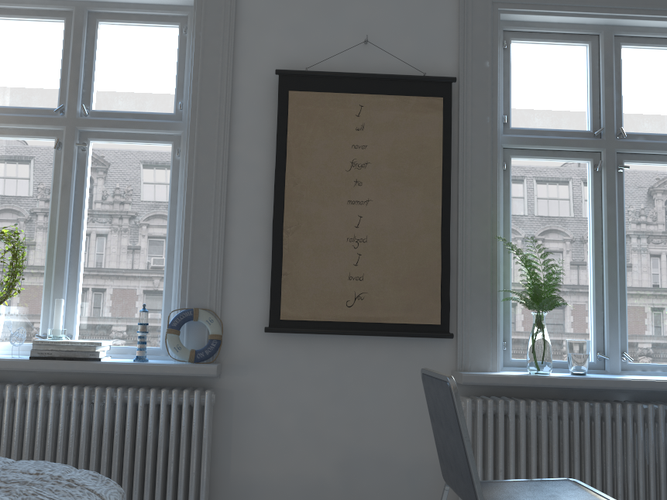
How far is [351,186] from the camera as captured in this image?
9.64ft

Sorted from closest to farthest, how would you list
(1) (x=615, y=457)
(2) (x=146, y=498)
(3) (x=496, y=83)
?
(2) (x=146, y=498)
(1) (x=615, y=457)
(3) (x=496, y=83)

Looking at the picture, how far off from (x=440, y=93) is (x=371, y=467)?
5.32 ft

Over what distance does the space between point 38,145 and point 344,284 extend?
1.51 meters

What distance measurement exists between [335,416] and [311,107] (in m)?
1.32

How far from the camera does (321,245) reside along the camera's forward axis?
2.90 meters

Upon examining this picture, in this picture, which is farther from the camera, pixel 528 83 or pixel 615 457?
pixel 528 83

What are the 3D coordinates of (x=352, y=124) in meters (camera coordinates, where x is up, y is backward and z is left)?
(0.54, -2.97, -0.08)

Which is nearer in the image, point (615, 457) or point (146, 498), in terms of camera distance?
point (146, 498)

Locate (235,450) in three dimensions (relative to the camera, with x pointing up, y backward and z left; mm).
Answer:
(-826, -2825, 403)

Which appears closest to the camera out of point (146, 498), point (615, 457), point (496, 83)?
point (146, 498)

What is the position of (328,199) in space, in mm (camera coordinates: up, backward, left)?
(216, -2926, 20)

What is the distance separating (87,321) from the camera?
2.96 m

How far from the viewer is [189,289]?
286 cm

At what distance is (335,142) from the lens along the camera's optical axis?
2.95 metres

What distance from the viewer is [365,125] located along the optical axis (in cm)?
297

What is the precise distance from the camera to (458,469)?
192cm

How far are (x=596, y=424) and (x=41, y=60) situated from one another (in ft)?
9.38

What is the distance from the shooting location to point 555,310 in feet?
10.2

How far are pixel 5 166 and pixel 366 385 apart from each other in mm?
1861

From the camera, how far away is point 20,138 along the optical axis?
3.03 m

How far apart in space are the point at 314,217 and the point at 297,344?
0.54 m

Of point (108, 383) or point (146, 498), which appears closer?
point (146, 498)
